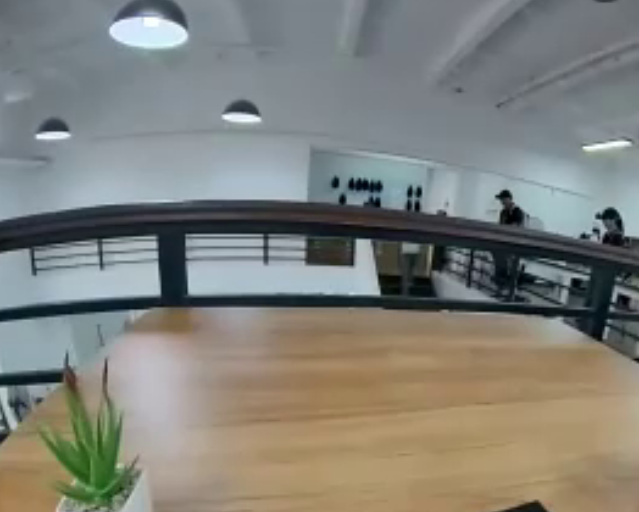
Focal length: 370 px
Q1. For this image, determine the depth of the surface at x=228, y=396. [cm] Just the number.
A1. 44.0

Q2. Distance of the surface at x=310, y=357 from the lens, in cm? Just the number.
A2. 55.4

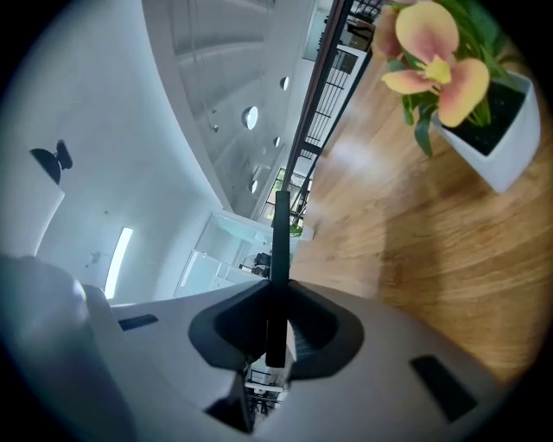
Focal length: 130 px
Q3. For this image, determine the depth of the surface at x=194, y=113. [cm] Just the number.
A3. 196.2

Q4. Distance of the surface at x=243, y=221 from the lens, in cm? Just the number.
A4. 270.9

